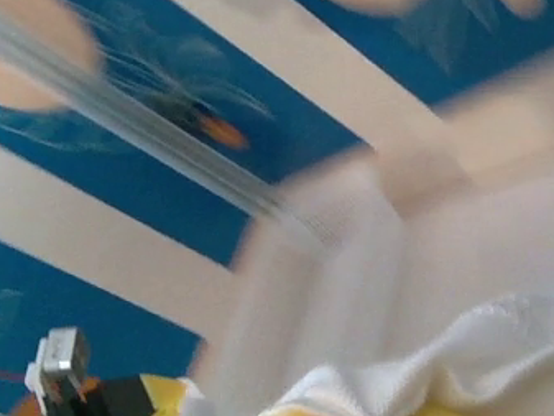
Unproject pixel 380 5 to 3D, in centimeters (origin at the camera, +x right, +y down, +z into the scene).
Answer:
(10.2, -19.8, 62.2)

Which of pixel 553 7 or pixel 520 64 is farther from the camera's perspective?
pixel 520 64

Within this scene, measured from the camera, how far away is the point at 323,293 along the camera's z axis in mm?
992

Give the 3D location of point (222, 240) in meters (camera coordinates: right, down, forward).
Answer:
(-0.080, 0.050, 1.021)

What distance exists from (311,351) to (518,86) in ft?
1.598

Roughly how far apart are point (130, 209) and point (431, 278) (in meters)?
0.438

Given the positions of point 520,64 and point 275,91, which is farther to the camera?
point 275,91

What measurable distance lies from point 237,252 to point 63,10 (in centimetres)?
41.9

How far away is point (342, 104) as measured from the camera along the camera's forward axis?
782 millimetres

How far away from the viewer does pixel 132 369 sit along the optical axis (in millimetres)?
909

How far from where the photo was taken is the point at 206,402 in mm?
577

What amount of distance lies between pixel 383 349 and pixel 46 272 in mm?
445

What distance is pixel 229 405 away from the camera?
0.907 m

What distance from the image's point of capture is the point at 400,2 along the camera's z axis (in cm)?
60.7

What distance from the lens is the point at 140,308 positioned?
3.061ft

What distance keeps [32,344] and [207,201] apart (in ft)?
1.030

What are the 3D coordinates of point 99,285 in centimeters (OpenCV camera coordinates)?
(-23.4, 10.3, 91.3)

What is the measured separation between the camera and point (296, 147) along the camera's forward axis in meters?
0.907

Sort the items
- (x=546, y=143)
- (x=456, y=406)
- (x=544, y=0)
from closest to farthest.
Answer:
(x=456, y=406)
(x=544, y=0)
(x=546, y=143)

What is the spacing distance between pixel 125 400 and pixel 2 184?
17.69 inches

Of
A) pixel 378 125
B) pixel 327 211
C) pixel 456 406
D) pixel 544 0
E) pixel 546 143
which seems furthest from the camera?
pixel 327 211

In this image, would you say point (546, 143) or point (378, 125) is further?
point (378, 125)

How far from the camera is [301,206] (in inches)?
39.17
